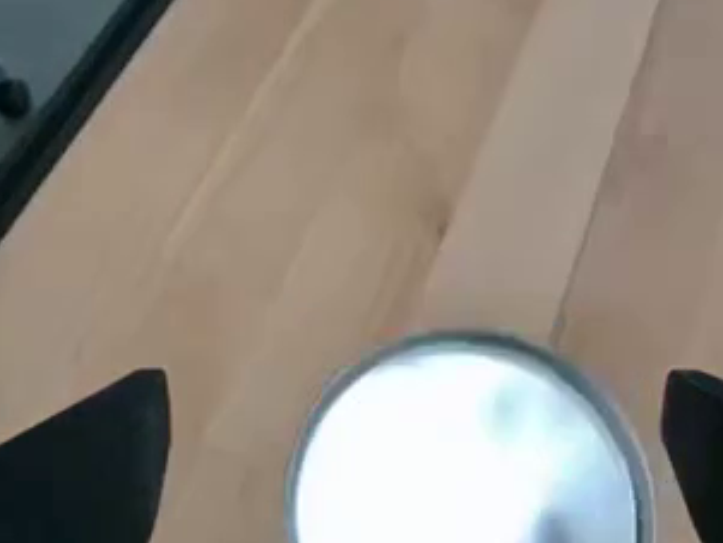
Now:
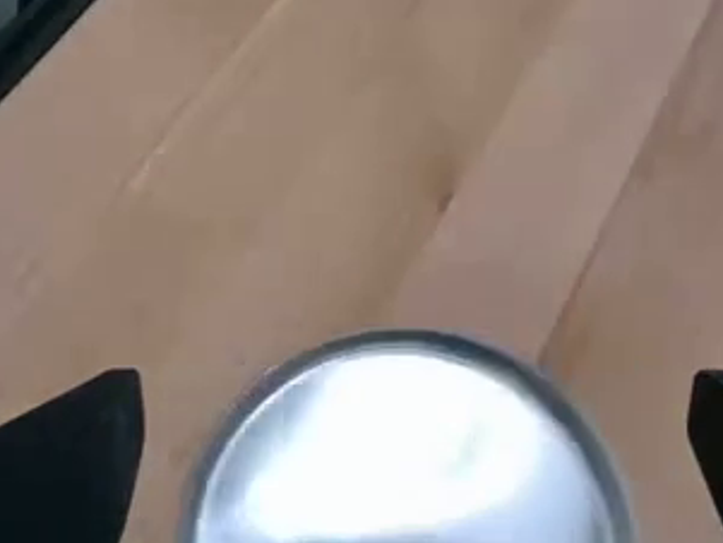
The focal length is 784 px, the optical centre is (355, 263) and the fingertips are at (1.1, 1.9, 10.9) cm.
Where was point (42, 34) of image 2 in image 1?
[62, 131]
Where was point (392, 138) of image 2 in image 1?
[388, 182]
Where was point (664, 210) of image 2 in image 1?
[634, 210]
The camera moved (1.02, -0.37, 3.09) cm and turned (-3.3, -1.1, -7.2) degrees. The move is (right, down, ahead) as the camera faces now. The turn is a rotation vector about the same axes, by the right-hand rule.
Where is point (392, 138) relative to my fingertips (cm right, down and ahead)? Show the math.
Same point in image 1: (388, 182)
Lens distortion: small
With the camera's turn undone = (388, 182) rotated by (3.3, 1.1, 7.2) degrees = (416, 142)
Shift in x = 416 - 392 = 24 px
Pixels from centre = 416 - 355 = 61 px
Depth = (focal length × move right - pixels from centre × move ahead) / shift = (784 × 1.02 - 61 × 3.09) / 24 = (799.68 - 188.49) / 24 = 611.19 / 24 = 25.5 cm
Right of the camera = (x - centre x) × depth / focal length = (392 - 355) × 25.5 / 784 = 1.2 cm
Down from the camera = (y - centre y) × depth / focal length = (138 - 263) × 25.5 / 784 = -4.1 cm
Offset = (right, down, depth) - fingertips = (1.2, -4.1, 25.5) - (1.1, 1.9, 10.9) = (0.1, -6.0, 14.6) cm
If I closed now, would that point be between the fingertips? no
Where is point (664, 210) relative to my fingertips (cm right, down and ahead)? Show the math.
Same point in image 1: (634, 210)
Lens distortion: small
With the camera's turn undone = (634, 210) rotated by (3.3, 1.1, 7.2) degrees = (660, 201)
Shift in y = 201 - 210 = -9 px, too small to triangulate
Estimated depth ≈ 24.6 cm
Right of the camera = (x - centre x) × depth / focal length = (664 - 355) × 24.6 / 784 = 9.7 cm
Down from the camera = (y - centre y) × depth / focal length = (210 - 263) × 24.6 / 784 = -1.7 cm
Offset = (right, down, depth) - fingertips = (9.7, -1.7, 24.6) - (1.1, 1.9, 10.9) = (8.6, -3.6, 13.7) cm
If I closed now, would that point be between the fingertips? no
